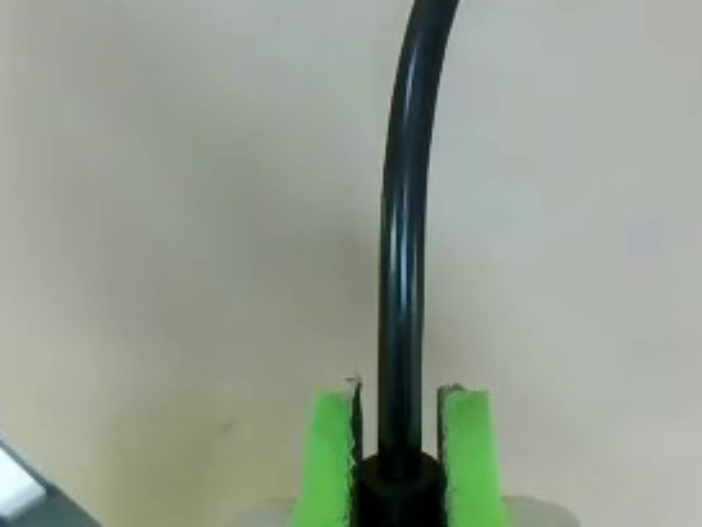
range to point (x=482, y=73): 8.6 inches
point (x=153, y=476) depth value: 9.2 inches
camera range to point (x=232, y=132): 8.6 inches
